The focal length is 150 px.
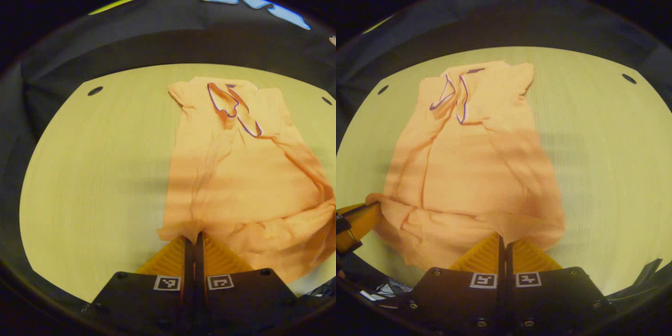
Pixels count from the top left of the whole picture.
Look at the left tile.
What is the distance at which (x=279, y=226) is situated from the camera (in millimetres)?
140

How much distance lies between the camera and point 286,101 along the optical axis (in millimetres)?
266

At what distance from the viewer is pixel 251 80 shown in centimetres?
32.9

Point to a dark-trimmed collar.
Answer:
[232,105]

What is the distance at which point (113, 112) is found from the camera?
325 millimetres

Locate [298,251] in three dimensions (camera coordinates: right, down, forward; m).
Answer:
(0.177, 0.137, 0.116)

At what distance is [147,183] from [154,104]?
21.3cm

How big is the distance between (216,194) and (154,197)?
0.084 m

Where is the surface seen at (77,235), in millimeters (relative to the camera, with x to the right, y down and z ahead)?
(-155, 122, 188)

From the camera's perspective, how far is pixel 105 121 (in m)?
0.313

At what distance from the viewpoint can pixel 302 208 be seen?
14.4cm

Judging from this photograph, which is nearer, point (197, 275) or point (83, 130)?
point (197, 275)

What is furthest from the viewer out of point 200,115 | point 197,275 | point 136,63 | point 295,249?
point 136,63

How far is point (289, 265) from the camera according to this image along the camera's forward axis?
10.9cm

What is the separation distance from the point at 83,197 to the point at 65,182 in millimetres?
68

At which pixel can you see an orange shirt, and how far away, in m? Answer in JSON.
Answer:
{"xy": [239, 177], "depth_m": 0.189}

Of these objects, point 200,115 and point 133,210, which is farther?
point 200,115

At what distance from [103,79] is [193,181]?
0.555 m

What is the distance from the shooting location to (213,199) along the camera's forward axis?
182 mm

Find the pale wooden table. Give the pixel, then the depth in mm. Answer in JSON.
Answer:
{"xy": [94, 187], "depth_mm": 226}
